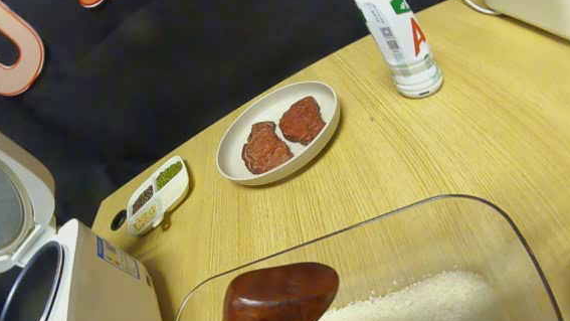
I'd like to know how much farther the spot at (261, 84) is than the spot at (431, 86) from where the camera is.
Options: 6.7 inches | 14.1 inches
14.1 inches
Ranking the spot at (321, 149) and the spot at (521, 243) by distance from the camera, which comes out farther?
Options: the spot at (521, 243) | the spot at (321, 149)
the spot at (321, 149)
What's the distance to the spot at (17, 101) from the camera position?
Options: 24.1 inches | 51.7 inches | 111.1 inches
24.1 inches
